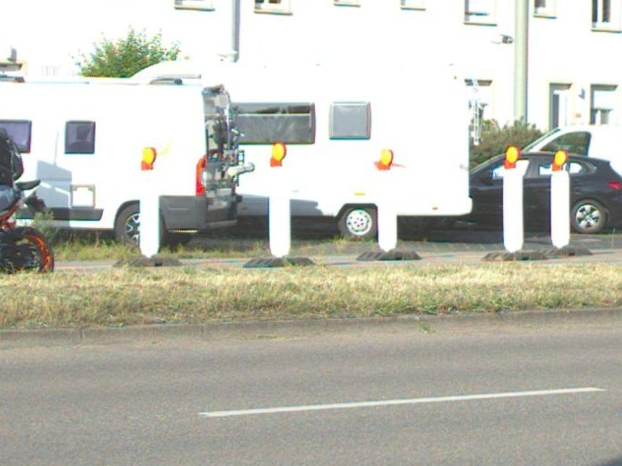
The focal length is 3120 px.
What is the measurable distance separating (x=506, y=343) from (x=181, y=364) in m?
3.19

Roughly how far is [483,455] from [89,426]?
6.70 ft

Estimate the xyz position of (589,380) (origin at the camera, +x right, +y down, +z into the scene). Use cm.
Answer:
(170, 89, 1896)

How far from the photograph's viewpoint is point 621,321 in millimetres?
23401

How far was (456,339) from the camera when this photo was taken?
72.4ft

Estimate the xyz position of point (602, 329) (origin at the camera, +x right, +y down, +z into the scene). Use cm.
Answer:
(217, 72, 2319)

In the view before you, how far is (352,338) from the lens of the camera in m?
21.6

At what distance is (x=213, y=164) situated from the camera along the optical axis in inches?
1805

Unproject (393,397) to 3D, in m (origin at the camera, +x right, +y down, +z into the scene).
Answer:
(0.46, 0.92, 17.55)

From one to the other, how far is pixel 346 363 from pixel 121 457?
5.61 meters

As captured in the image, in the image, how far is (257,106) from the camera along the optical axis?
155 feet

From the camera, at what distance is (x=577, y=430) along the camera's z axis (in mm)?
16118

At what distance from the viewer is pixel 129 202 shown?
46157 mm

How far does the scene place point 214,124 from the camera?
150 ft

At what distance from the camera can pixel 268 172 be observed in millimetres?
46461
